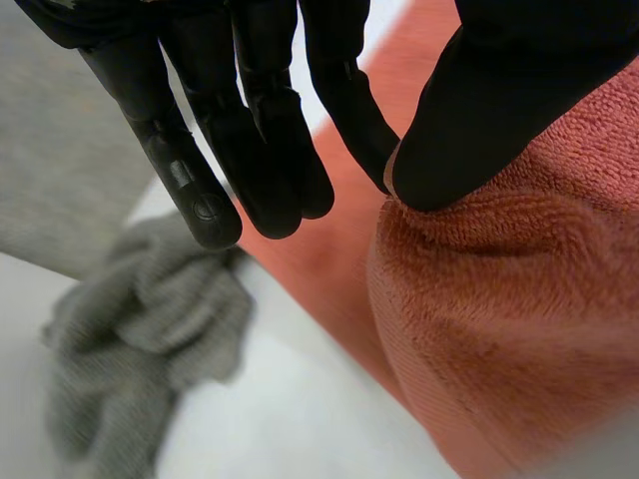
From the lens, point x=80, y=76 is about 22.1 inches away.
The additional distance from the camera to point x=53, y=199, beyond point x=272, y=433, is 14.4 inches.
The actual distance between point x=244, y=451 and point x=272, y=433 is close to 0.9 inches.
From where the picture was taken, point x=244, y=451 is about 9.6 inches away.
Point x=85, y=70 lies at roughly 22.2 inches from the camera.
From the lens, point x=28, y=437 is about 14.3 inches away.
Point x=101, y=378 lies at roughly 10.4 inches from the camera.
